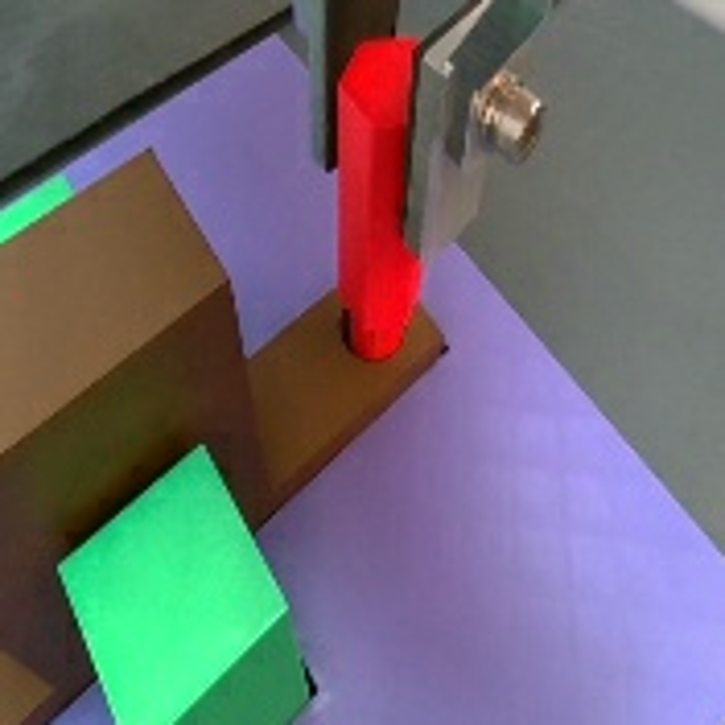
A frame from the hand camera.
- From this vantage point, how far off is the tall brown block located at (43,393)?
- Roughly 0.100m
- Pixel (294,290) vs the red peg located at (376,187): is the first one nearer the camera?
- No
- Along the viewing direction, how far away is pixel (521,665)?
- Roughly 0.161m
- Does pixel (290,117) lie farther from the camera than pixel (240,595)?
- Yes
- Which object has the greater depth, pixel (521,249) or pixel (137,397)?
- Pixel (521,249)
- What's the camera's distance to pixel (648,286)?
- Roughly 0.274m
